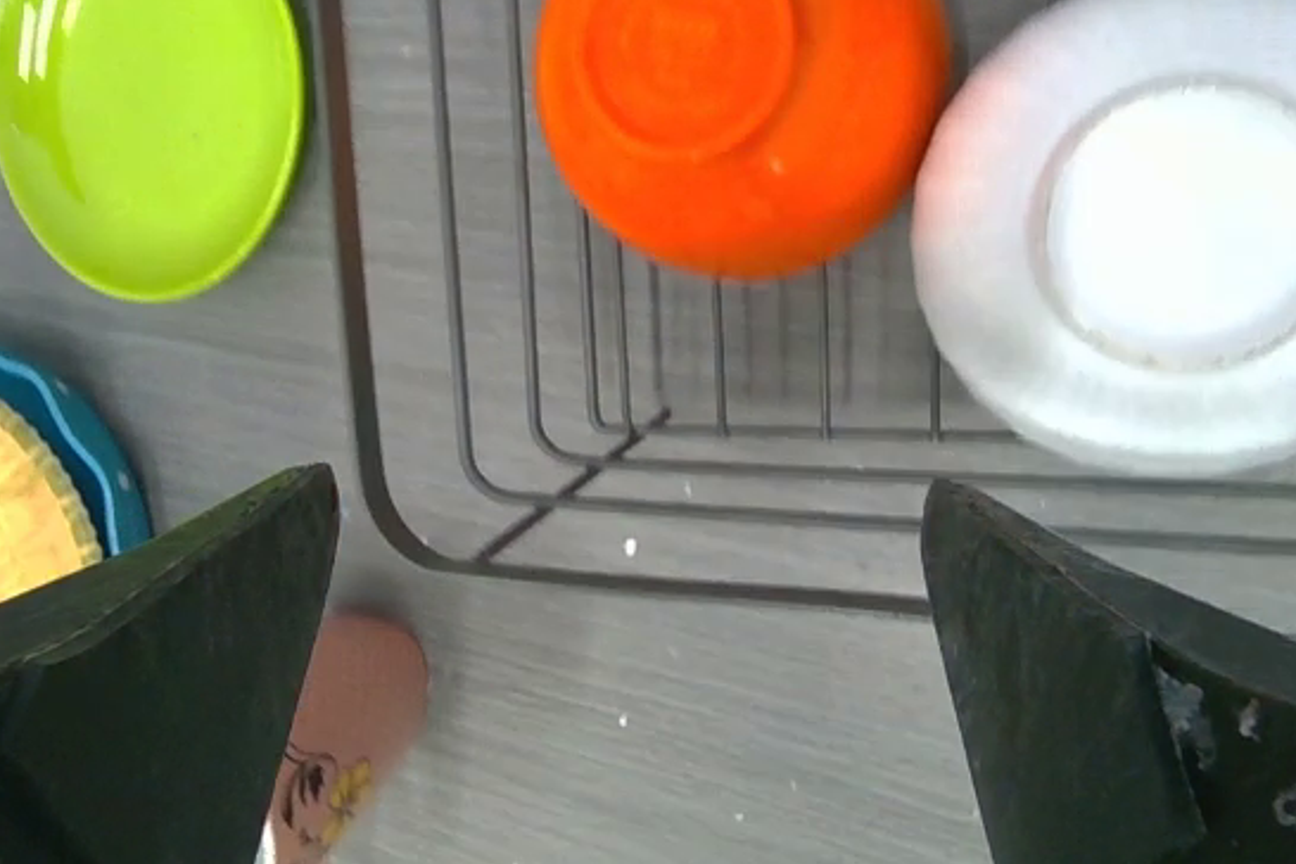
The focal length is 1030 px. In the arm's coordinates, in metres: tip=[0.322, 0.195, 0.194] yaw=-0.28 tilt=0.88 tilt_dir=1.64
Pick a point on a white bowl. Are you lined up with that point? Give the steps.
White bowl: at (1199, 183)
Where the gripper would land if it went straight down: (850, 400)
Gap right in the image ≈ 0.082 m
Gap up in the image ≈ 0.052 m
Image right, in the arm's axes = (cos(yaw), sin(yaw)) = (cos(-0.28), sin(-0.28)) = (0.961, -0.276)
Image up, in the arm's axes = (-sin(yaw), cos(yaw)) = (0.276, 0.961)
Move = gap right × image right + gap up × image up = 0.082 × (0.961, -0.276) + 0.052 × (0.276, 0.961) = (0.093, 0.027) m
Goal = tip + move = (0.322, 0.195) + (0.093, 0.027) = (0.415, 0.222) m
Distance to move = √(0.093² + 0.027²) = 0.097 m
Lined up (within 0.02 m)? 0.097 ≥ 0.02, so no
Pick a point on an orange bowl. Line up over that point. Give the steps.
Orange bowl: at (744, 36)
Where the gripper would land if it went straight down: (850, 400)
Gap right in the image ≈ -0.007 m
Gap up in the image ≈ 0.087 m
Image right, in the arm's axes = (cos(yaw), sin(yaw)) = (cos(-0.28), sin(-0.28)) = (0.961, -0.276)
Image up, in the arm's axes = (-sin(yaw), cos(yaw)) = (0.276, 0.961)
Move = gap right × image right + gap up × image up = -0.007 × (0.961, -0.276) + 0.087 × (0.276, 0.961) = (0.017, 0.086) m
Goal = tip + move = (0.322, 0.195) + (0.017, 0.086) = (0.339, 0.281) m
Distance to move = √(0.017² + 0.086²) = 0.088 m
Lined up already (within 0.02 m)? 0.088 ≥ 0.02, so no
